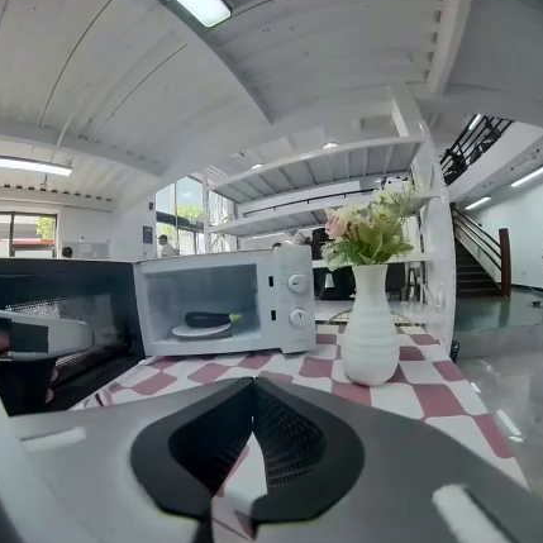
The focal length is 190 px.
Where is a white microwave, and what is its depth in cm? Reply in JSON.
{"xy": [248, 300], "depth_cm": 50.7}
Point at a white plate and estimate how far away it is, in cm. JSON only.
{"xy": [184, 332], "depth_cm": 45.9}
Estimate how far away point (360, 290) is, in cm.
29.2
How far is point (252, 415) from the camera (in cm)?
9.8
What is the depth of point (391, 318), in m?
0.274
